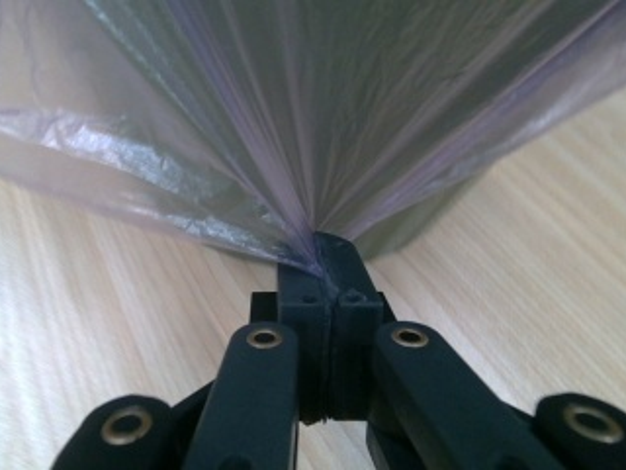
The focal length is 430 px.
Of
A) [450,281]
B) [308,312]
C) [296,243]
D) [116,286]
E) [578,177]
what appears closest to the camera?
[308,312]

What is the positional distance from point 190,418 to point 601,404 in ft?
0.186

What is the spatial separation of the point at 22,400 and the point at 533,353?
0.557ft

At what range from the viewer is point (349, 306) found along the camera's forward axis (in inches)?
3.10

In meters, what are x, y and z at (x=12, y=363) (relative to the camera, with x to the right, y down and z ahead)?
(-0.093, 0.040, 0.123)

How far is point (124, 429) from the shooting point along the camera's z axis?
5.4 centimetres

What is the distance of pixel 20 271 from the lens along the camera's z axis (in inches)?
5.47

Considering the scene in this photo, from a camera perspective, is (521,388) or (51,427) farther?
(521,388)

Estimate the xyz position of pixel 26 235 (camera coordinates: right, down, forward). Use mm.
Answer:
(-105, 0, 146)

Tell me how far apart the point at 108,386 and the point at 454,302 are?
124mm

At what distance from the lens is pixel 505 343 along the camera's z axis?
0.159 meters

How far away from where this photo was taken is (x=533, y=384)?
15.3 cm

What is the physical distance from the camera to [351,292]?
0.272 ft

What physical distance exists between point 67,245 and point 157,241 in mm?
32

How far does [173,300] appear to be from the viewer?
144 mm

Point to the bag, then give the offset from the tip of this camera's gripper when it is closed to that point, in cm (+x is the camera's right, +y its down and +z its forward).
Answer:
(292, 235), offset (-0.5, -0.6, 0.7)

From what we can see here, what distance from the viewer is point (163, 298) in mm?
144

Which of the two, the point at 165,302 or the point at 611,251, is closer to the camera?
the point at 165,302
